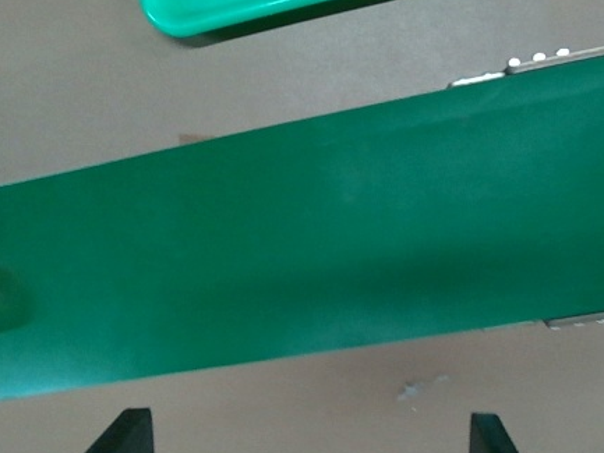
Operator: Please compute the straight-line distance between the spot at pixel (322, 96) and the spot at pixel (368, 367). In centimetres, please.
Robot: approximately 21.1 cm
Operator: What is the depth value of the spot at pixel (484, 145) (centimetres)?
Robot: approximately 31.3 cm
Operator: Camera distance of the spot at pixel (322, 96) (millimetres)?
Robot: approximately 399 mm
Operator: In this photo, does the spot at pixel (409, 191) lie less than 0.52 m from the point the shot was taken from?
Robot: yes
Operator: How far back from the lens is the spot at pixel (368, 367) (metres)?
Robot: approximately 0.422 m
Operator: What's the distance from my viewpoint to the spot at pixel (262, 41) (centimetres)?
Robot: approximately 40.2 cm
